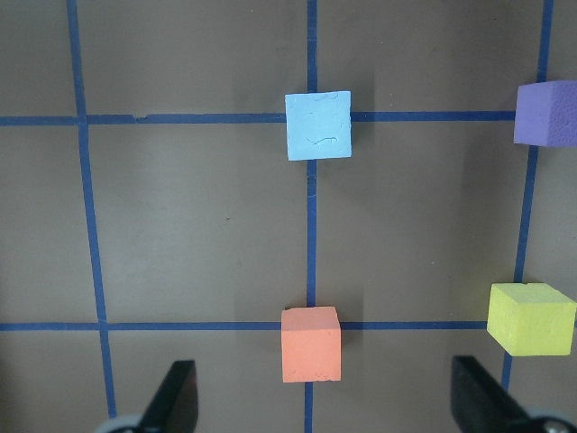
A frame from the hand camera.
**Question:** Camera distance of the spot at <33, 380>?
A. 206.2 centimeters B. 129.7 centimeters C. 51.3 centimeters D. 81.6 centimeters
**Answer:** C.

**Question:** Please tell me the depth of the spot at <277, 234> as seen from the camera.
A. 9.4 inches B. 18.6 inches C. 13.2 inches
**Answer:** B.

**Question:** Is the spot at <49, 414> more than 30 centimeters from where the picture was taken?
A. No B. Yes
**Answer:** B.

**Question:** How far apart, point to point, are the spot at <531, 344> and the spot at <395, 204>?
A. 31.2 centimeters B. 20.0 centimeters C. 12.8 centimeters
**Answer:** B.

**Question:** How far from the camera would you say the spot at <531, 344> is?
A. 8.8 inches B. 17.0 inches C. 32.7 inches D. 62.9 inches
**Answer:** B.

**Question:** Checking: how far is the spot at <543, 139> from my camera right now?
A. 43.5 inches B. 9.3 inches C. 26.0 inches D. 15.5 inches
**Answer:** D.

